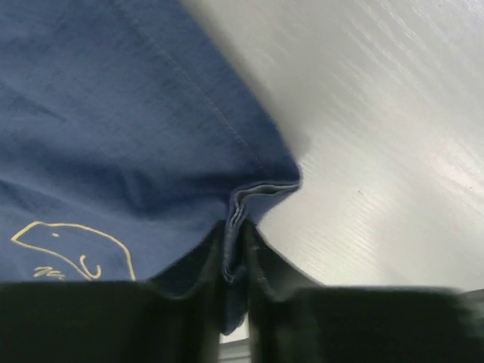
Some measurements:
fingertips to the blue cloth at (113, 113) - 0.084 m
